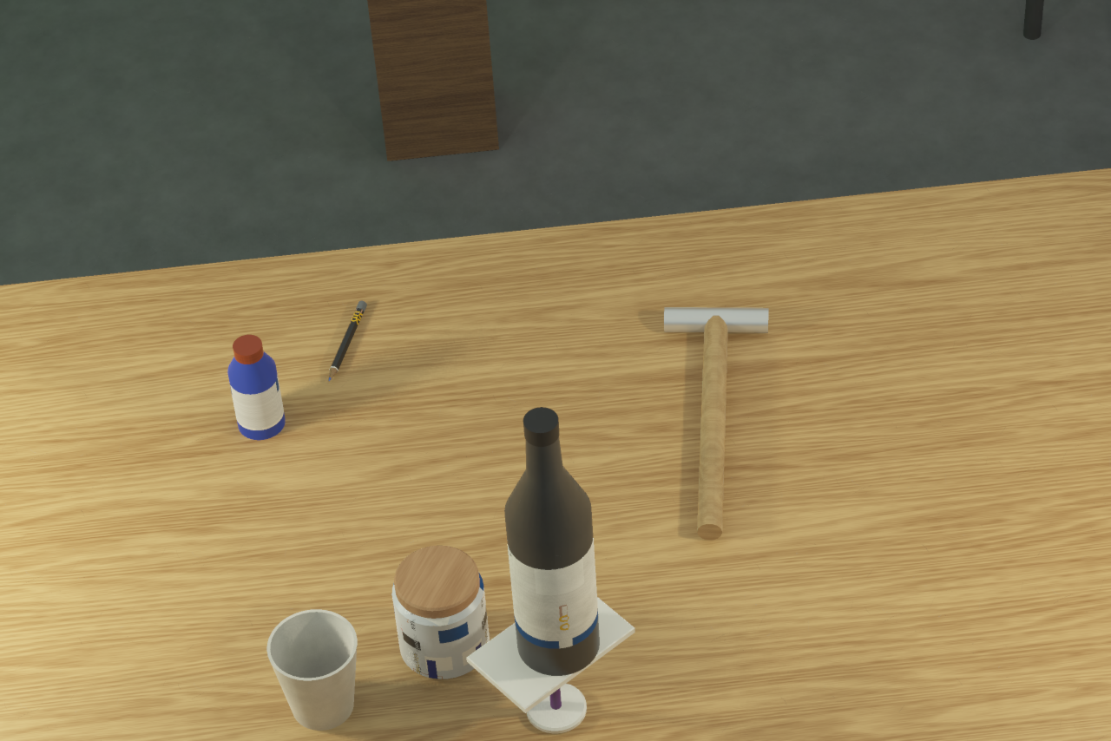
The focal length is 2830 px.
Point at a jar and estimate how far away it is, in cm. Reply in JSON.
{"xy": [439, 611], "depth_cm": 263.0}
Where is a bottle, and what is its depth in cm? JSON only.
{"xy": [255, 390], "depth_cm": 288.1}
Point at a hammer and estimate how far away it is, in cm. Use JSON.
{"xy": [713, 396], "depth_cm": 291.0}
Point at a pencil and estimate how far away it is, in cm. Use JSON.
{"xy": [347, 338], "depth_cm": 301.8}
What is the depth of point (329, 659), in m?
2.69
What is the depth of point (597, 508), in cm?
284.6
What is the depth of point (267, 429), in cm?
292.6
